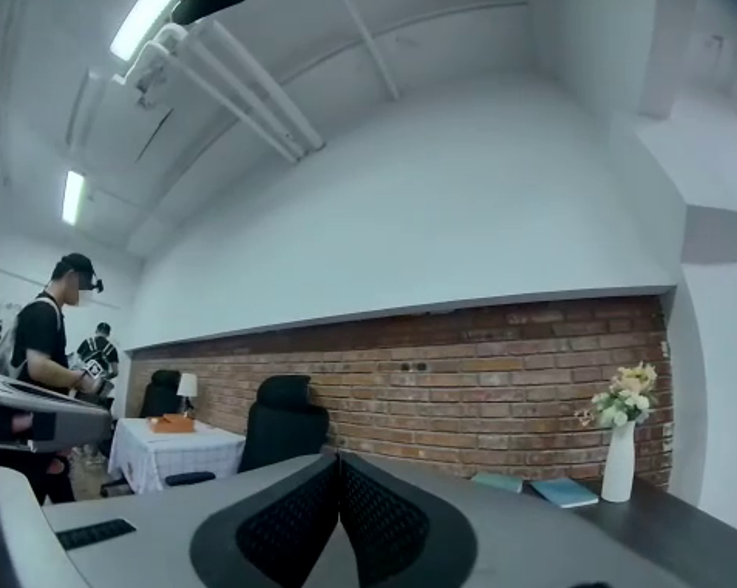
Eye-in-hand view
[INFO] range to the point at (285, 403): 38.2 in.
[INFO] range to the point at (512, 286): 30.8 in.
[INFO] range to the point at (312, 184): 58.9 in.
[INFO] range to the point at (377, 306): 37.9 in.
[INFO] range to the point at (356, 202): 49.2 in.
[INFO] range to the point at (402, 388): 36.1 in.
